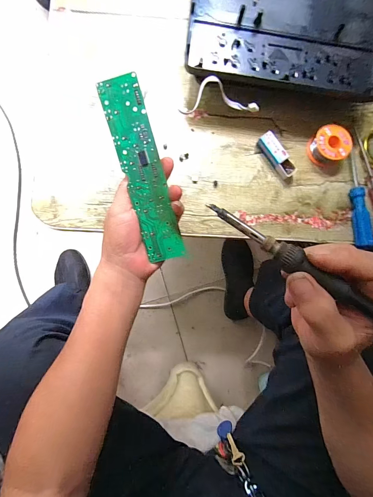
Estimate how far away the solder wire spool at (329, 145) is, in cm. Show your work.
Edge pixels: (307, 146), (352, 146)
Actual size ≈ 6.9 cm
Size in pixels = 352 - 307 = 45 px
Focal length ≈ 270 px
Distance from the camera = focal length * actual size / size in pixels = 270 * 6.9 / 45 = 41.4 cm
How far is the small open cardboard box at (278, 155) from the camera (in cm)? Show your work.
Edge pixels: (261, 135), (292, 176)
Actual size ≈ 7.7 cm
Size in pixels = sqrt((292 - 261)^2 + (176 - 135)^2) = 51 px
Distance from the camera = focal length * actual size / size in pixels = 270 * 7.7 / 51 = 40.8 cm
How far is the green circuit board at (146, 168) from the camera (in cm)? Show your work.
Edge pixels: (115, 77), (170, 258)
Actual size ≈ 21.9 cm
Size in pixels = sqrt((170 - 115)^2 + (258 - 77)^2) = 189 px
Distance from the camera = focal length * actual size / size in pixels = 270 * 21.9 / 189 = 31.3 cm
